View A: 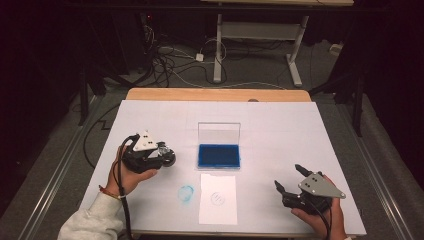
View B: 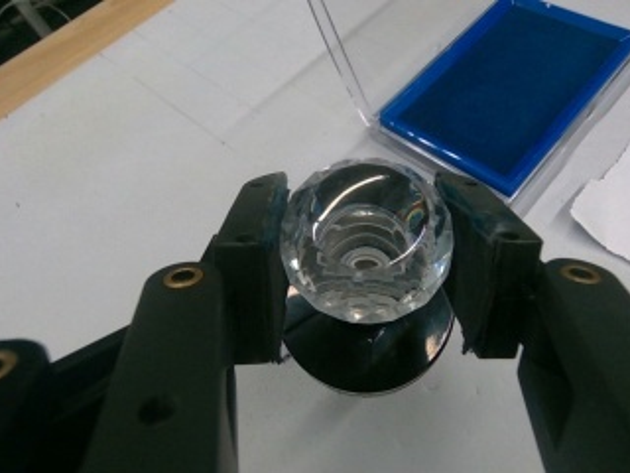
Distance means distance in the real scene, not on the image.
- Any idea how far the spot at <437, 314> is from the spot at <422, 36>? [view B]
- Roughly 22.7 cm.
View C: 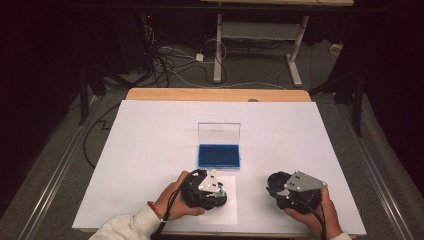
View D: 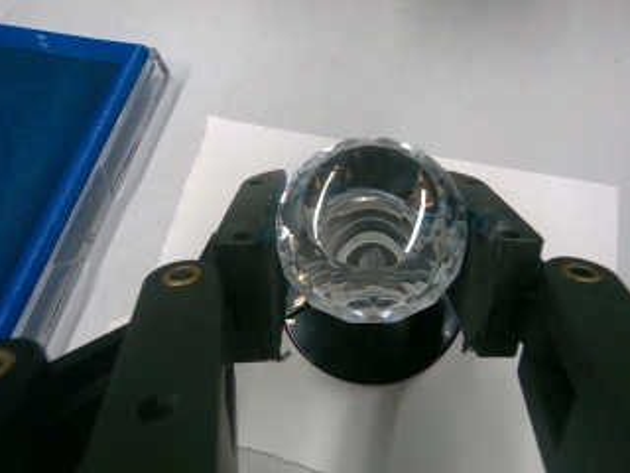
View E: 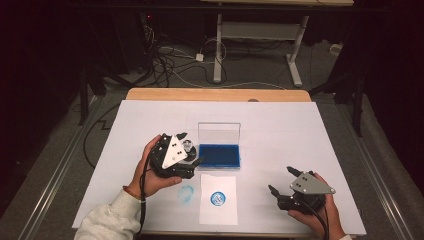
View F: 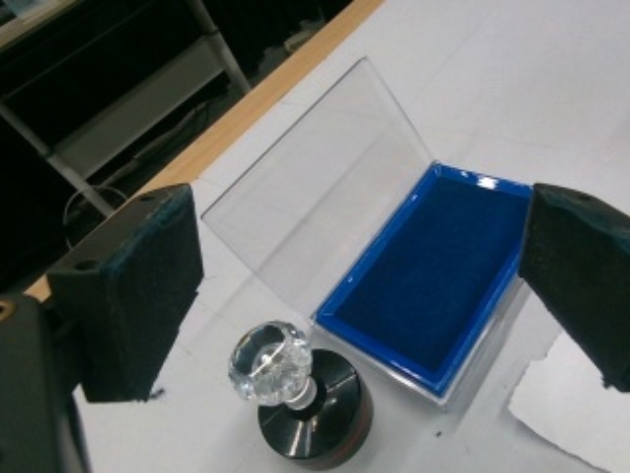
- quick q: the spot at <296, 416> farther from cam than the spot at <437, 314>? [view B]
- Yep.
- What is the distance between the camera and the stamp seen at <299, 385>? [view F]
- Roughly 16.6 cm.
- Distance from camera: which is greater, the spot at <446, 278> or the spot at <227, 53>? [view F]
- The spot at <227, 53>.
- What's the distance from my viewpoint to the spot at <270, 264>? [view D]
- Roughly 8.6 cm.
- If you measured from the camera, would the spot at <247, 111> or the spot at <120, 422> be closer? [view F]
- The spot at <120, 422>.
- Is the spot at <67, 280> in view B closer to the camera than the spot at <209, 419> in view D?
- Nope.
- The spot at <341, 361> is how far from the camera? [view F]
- Roughly 20.8 cm.
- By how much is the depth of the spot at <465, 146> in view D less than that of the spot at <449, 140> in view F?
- 16.9 cm.
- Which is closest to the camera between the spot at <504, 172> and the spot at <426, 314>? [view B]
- The spot at <426, 314>.
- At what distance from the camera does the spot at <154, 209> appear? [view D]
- Roughly 15.3 cm.
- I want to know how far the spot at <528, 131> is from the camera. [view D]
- Roughly 14.6 cm.
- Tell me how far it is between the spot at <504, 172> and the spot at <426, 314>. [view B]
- Roughly 11.6 cm.
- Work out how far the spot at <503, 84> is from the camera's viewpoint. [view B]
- Roughly 22.6 cm.
